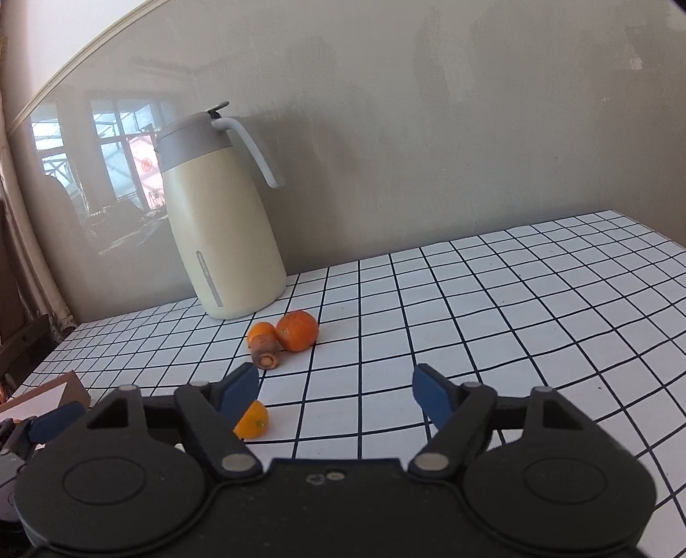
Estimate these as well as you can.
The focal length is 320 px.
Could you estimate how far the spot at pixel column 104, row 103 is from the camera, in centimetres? 42.9 centimetres
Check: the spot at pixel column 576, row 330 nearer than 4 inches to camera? no
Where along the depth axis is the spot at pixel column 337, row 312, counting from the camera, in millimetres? 378 millimetres
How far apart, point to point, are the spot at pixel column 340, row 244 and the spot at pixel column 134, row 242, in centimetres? 39.7 centimetres
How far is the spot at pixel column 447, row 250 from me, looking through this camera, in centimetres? 45.8 centimetres
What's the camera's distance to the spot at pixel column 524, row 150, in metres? 0.438 metres
